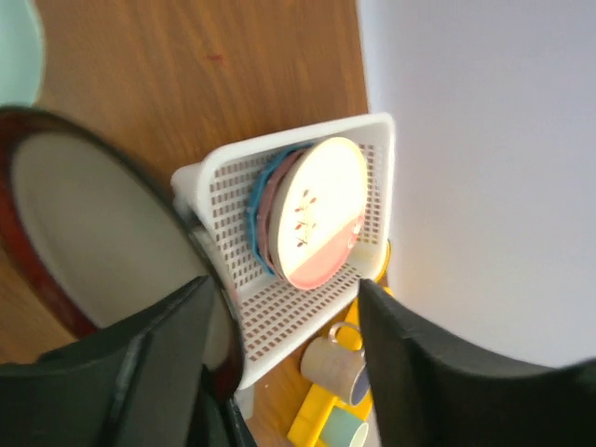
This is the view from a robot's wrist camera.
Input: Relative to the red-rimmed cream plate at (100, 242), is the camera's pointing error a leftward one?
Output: no
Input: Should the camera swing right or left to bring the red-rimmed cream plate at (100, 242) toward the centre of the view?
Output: left
